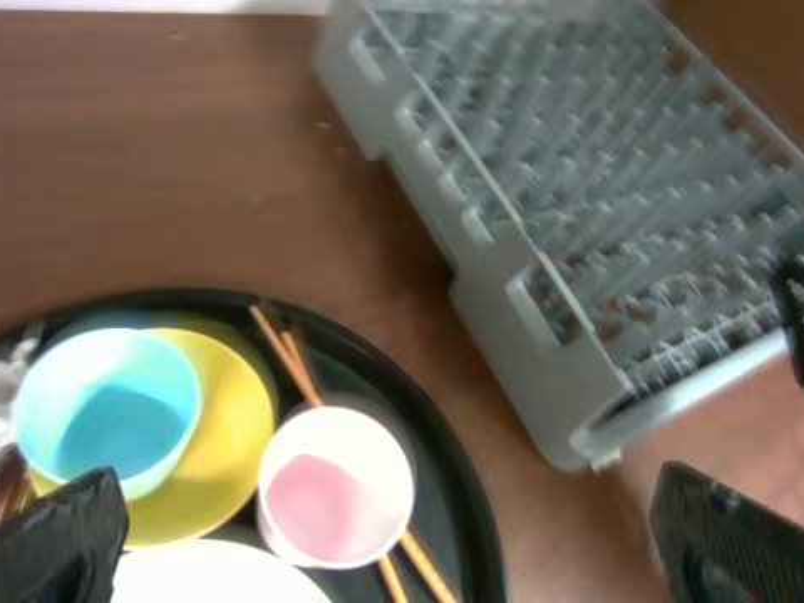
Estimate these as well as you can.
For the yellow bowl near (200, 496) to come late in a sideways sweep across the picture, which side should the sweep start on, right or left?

Right.

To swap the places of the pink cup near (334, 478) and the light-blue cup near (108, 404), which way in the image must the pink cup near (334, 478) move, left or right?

Left.

